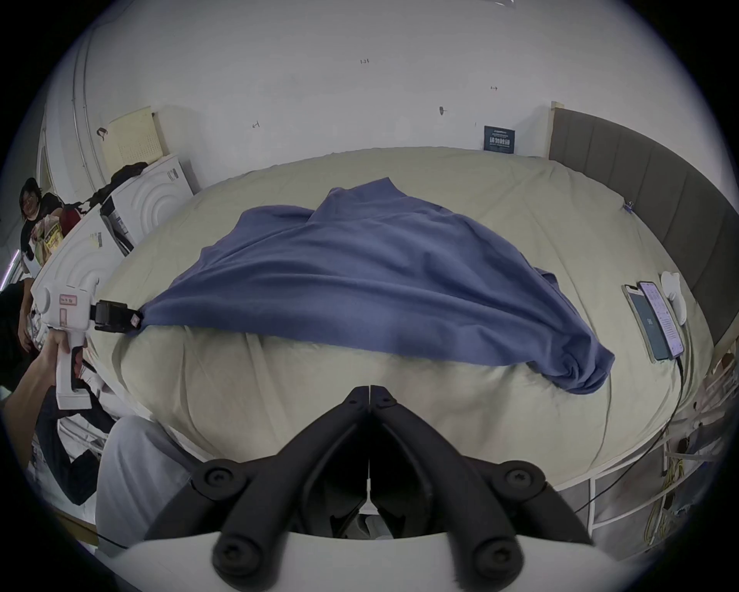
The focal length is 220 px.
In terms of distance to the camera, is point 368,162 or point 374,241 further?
point 368,162

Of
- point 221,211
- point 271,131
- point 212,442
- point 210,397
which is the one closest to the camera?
point 212,442

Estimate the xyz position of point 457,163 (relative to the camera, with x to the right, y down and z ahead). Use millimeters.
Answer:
(275, -417, 568)

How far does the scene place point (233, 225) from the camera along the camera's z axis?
440 millimetres

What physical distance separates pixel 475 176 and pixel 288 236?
482 millimetres

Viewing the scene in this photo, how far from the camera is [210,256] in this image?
34.3 centimetres

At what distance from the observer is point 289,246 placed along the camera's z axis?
305 millimetres

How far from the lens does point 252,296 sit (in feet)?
0.800

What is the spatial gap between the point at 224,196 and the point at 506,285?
3.136ft

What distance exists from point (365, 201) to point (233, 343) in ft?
1.083

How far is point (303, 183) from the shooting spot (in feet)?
1.871

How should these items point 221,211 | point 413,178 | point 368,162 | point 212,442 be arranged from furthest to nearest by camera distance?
point 368,162
point 221,211
point 413,178
point 212,442

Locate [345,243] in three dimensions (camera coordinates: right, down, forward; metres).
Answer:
(-0.033, -0.071, 0.286)

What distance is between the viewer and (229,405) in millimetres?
168

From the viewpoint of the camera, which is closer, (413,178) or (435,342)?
(435,342)

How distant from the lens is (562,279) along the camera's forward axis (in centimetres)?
22.3

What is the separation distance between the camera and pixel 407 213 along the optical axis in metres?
0.335

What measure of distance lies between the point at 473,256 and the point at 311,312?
0.610 feet

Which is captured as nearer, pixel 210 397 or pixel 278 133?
pixel 210 397

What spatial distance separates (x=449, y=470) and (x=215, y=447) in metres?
0.212

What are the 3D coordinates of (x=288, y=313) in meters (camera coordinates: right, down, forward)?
(-0.084, 0.018, 0.217)

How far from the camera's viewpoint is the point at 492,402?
0.150m

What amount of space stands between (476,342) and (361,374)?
0.107 m
